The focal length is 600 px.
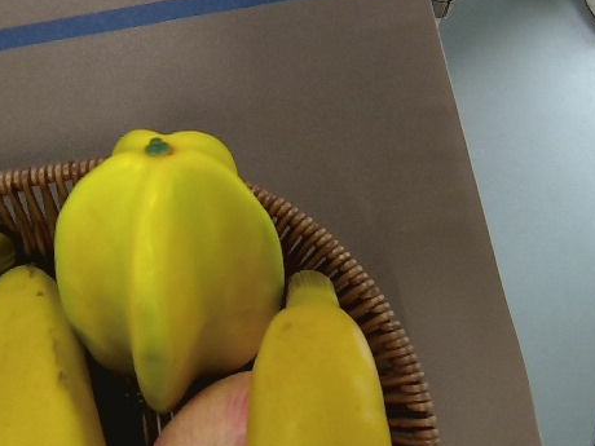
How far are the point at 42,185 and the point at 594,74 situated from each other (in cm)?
121.3

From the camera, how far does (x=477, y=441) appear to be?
255mm

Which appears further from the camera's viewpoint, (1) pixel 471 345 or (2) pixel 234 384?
(1) pixel 471 345

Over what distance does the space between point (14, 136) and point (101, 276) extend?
0.121m

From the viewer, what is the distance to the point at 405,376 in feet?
0.710

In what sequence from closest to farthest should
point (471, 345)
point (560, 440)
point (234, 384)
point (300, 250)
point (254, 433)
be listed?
point (254, 433) → point (234, 384) → point (300, 250) → point (471, 345) → point (560, 440)

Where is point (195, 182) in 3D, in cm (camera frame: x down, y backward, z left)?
(-1.1, -16.6, 2.9)

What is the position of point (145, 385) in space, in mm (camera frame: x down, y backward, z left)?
(50, -182, 47)

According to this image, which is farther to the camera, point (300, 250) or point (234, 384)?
point (300, 250)

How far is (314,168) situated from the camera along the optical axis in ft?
0.868

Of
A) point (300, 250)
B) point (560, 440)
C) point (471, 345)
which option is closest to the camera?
point (300, 250)

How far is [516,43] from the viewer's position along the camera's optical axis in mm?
1182

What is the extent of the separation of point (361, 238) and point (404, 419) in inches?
3.06

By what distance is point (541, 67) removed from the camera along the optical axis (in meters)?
1.180

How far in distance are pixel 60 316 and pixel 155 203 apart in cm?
6.6

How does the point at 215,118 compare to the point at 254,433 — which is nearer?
the point at 254,433

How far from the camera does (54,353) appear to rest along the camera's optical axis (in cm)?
18.2

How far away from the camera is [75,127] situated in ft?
0.852

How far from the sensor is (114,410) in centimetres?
22.1

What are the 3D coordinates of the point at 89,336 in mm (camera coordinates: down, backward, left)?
(38, -194, 68)

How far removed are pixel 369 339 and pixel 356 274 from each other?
0.025 meters

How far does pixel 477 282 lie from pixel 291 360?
0.136 m

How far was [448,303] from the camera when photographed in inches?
10.27
